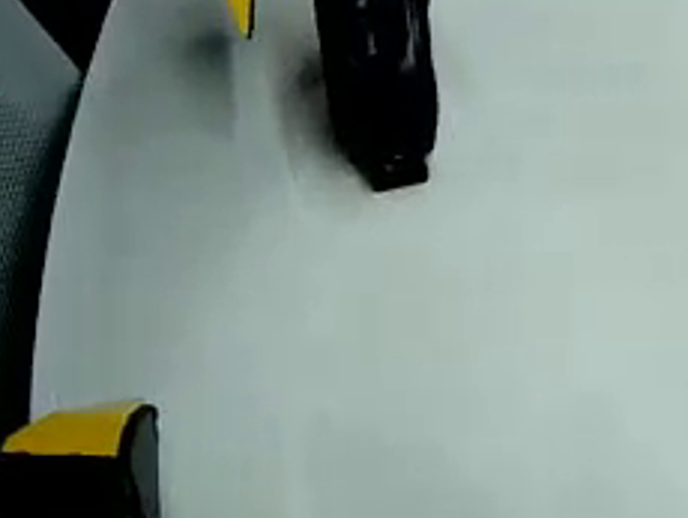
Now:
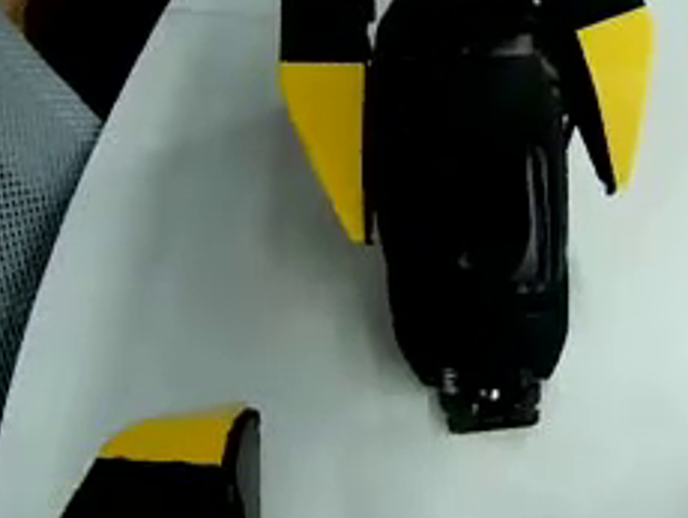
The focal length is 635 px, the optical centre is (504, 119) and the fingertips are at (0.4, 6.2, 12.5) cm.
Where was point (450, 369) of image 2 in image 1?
[371, 142]
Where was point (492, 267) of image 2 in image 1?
[387, 61]
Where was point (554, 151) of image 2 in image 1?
[421, 1]
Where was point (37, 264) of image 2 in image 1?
[46, 191]
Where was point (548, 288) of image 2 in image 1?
[422, 82]
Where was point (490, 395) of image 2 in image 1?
[398, 157]
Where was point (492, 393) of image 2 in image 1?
[398, 157]
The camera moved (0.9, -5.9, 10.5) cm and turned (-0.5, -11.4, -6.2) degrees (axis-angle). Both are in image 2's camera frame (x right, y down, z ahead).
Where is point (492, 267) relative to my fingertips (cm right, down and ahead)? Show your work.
Same point in image 1: (387, 61)
Lens distortion: small
Without the rotation = (387, 61) rotated by (0.5, 11.4, 6.2) degrees = (521, 51)
Parallax in y = 51 - 267 = -216 px
Pixels from centre = 51 - 119 = -68 px
Depth = (focal length · move down - pixels from centre · move ahead) / parallax = (635 · (-5.9) - (-68) · 10.5) / (-216) = (-3746.5 - (-714)) / (-216) = -3032.5 / (-216) = 14.0 cm
Right of the camera = (x - centre x) · depth / focal length = (492 - 504) · 14.0 / 635 = -0.3 cm
Down from the camera = (y - centre y) · depth / focal length = (267 - 119) · 14.0 / 635 = 3.3 cm
Offset = (right, down, depth) - fingertips = (-0.3, 3.3, 14.0) - (0.4, 6.2, 12.5) = (-0.7, -2.9, 1.5) cm
Between the fingers? no
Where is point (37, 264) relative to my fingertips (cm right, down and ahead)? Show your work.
Same point in image 1: (46, 191)
Lens distortion: large, but it mostly cancels out here
Without the rotation = (46, 191) rotated by (0.5, 11.4, 6.2) degrees = (212, 140)
Parallax in x = 212 - 37 = 175 px
Pixels from centre = 212 - 504 = -292 px
Depth = (focal length · move right - pixels from centre · move ahead) / parallax = (635 · 0.9 - (-292) · 10.5) / 175 = (571.5 - (-3066)) / 175 = 3637.5 / 175 = 20.8 cm
Right of the camera ≈ -19.6 cm
Down from the camera ≈ 6.1 cm
Offset = (right, down, depth) - fingertips = (-19.6, 6.1, 20.8) - (0.4, 6.2, 12.5) = (-20.0, -0.1, 8.3) cm
Between the fingers? no
